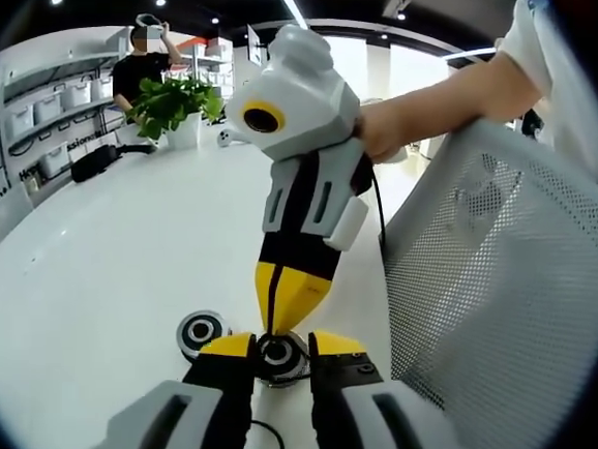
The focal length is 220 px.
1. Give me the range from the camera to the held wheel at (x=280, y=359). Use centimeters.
12.0 centimeters
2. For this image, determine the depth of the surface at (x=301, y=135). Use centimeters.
13.1 centimeters
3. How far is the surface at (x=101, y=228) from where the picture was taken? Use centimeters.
26.6 centimeters
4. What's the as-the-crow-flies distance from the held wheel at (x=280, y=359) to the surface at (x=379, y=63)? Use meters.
6.090 meters
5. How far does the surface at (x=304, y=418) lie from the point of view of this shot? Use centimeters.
9.9 centimeters
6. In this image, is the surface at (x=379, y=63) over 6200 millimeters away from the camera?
nope
